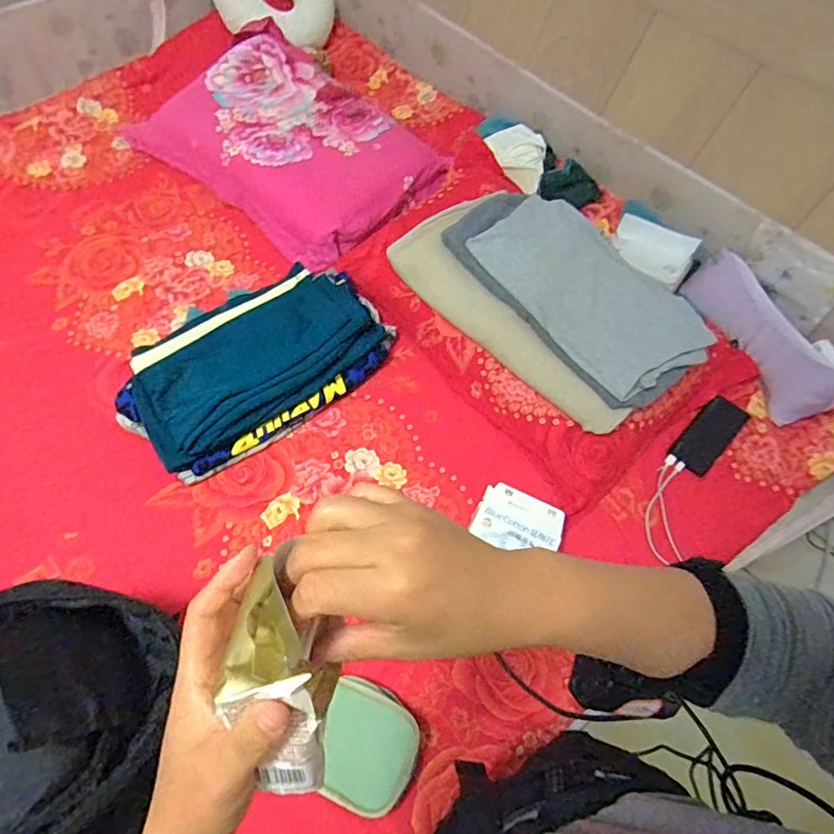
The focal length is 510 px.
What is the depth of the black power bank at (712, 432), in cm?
91.3
